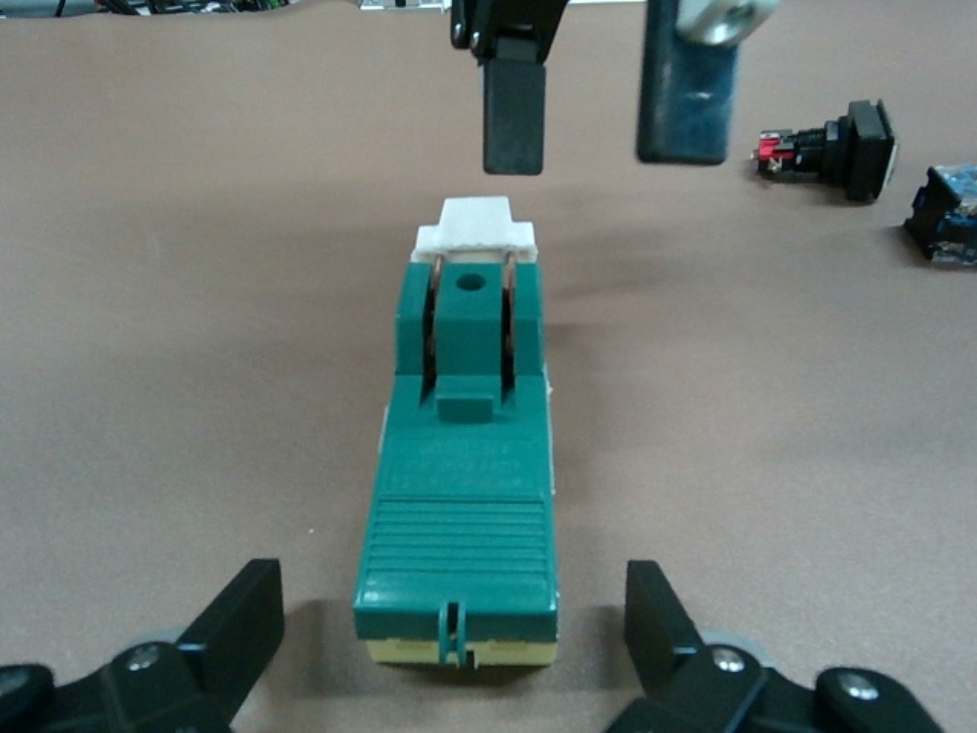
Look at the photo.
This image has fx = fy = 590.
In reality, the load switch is 4.4 centimeters wide.
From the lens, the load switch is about 13.9 centimeters away.
